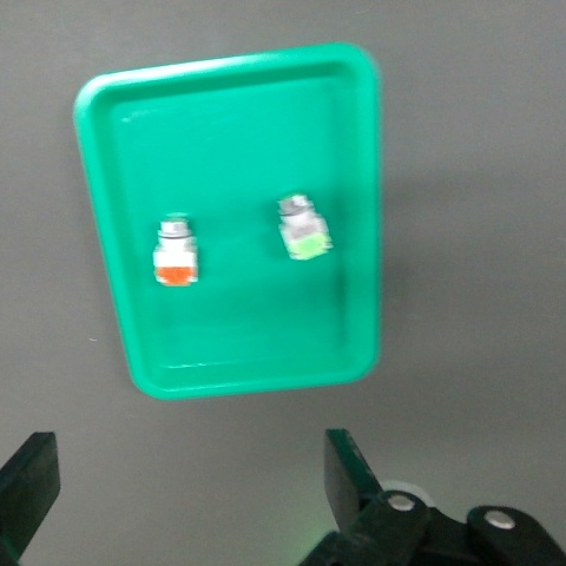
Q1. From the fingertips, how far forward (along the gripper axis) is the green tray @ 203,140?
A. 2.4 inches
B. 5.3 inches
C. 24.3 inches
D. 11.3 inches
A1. D. 11.3 inches

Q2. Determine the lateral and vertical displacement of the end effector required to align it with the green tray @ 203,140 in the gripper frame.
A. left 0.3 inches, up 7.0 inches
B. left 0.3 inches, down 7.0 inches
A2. A. left 0.3 inches, up 7.0 inches

